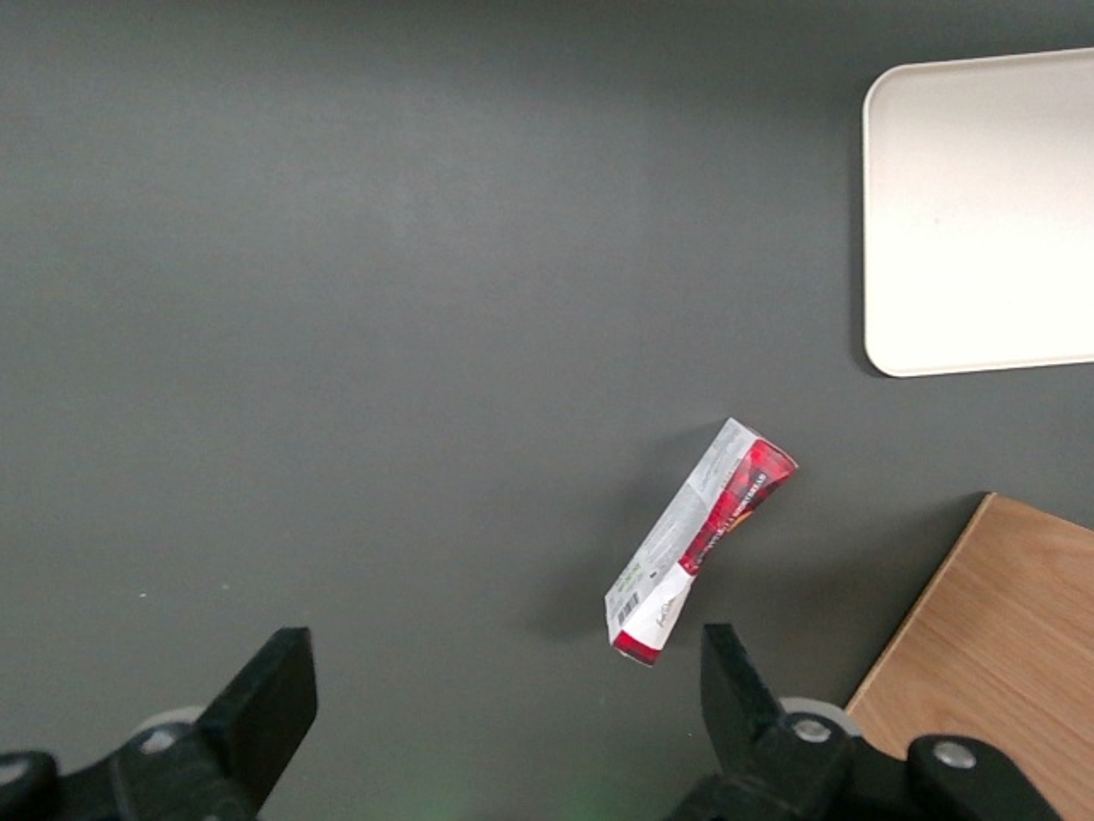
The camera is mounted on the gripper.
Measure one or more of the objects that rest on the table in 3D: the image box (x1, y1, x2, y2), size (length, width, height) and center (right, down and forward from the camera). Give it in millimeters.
red and white box: [605, 419, 797, 665], [208, 46, 110], [123, 107, 577] mm

